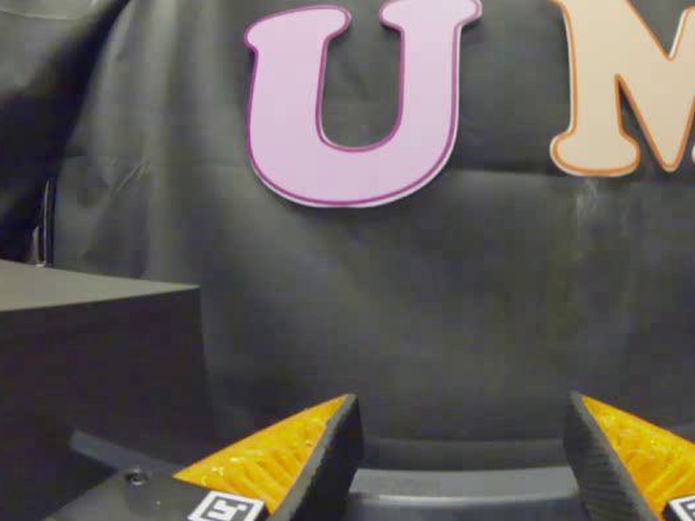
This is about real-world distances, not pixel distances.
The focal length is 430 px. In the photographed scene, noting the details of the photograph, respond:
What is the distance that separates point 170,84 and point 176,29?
99 millimetres

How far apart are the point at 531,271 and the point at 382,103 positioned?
238 mm

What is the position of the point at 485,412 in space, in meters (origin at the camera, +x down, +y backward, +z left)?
(0.177, -0.386, -0.128)

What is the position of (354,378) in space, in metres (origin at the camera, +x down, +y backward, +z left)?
(0.134, -0.414, -0.001)

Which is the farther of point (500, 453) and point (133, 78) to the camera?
point (133, 78)

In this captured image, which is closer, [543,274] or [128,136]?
[543,274]

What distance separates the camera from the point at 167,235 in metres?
0.454

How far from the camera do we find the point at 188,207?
44.8 cm

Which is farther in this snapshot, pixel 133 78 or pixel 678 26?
pixel 133 78

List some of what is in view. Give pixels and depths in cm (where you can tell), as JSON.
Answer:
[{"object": "washer", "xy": [464, 519]}, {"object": "black cloth wall", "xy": [476, 297], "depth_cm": 38.2}]

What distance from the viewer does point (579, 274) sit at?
1.175ft

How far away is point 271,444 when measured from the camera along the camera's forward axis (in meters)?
0.117

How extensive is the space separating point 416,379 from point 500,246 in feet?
0.553

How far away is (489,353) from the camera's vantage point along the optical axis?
382 mm

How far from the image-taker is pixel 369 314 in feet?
1.331

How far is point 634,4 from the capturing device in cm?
32.9

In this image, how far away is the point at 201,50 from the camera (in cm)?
45.1

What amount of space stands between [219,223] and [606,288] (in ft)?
1.307
